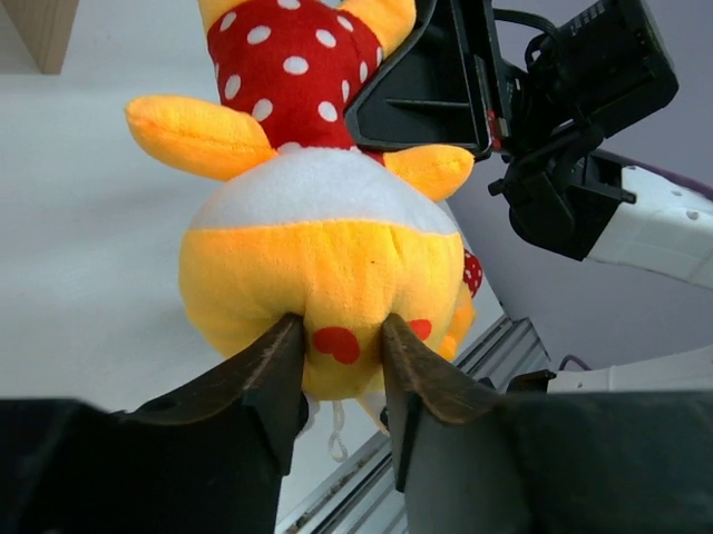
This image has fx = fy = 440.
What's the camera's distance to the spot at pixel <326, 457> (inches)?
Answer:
approx. 17.2 inches
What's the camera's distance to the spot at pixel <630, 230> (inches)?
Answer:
approx. 11.8 inches
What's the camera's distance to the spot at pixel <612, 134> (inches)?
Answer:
approx. 10.6 inches
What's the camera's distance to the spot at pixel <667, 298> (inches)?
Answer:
approx. 25.4 inches
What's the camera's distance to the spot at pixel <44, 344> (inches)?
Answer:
approx. 12.5 inches
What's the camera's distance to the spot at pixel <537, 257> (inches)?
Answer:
approx. 29.3 inches
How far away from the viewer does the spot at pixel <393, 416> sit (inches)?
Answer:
approx. 4.0 inches
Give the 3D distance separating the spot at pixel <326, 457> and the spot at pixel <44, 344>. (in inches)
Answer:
approx. 10.6 inches
